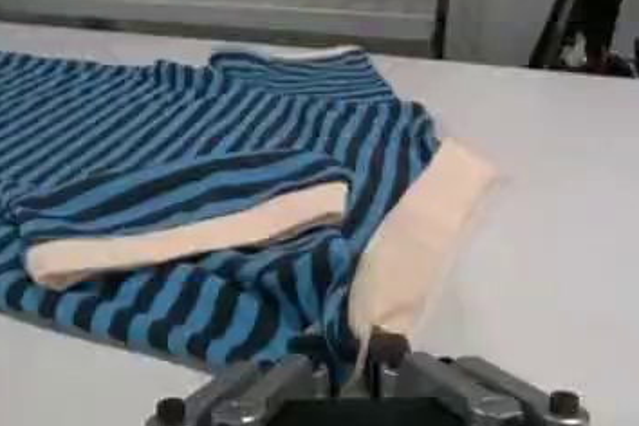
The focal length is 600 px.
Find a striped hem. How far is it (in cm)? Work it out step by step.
Location: (64, 260)
Opposite edges: (28, 271), (344, 205)
Size in pixels = sqrt((344 - 28)**2 + (271 - 205)**2) = 323 px
Physical size ~ 15.5 cm
Distance from the camera = focal length * physical size / size in pixels = 600 * 15.5 / 323 = 28.8 cm
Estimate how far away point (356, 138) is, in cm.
41.1
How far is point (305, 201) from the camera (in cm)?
32.6
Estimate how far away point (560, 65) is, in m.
1.017
